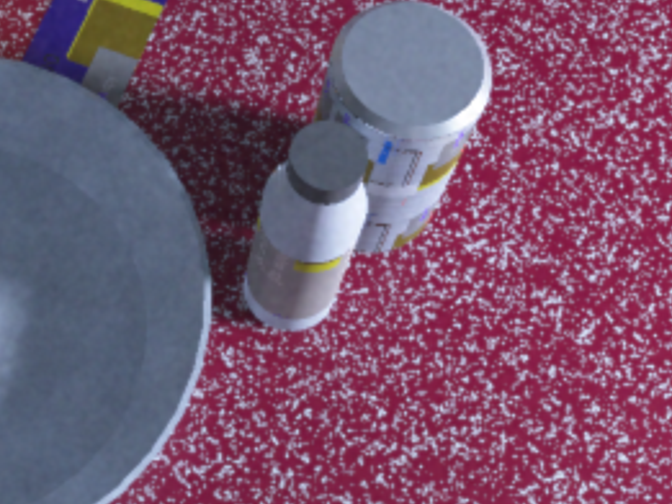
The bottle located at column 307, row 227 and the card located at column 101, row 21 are twenty-one centimetres apart.
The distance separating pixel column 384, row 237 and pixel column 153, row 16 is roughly seventeen centimetres.
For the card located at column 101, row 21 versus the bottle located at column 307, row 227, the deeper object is the card.
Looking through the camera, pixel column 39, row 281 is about sixty-six centimetres away.
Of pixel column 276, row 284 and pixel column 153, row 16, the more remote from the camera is pixel column 153, row 16.
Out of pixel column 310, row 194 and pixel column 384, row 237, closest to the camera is pixel column 310, row 194.
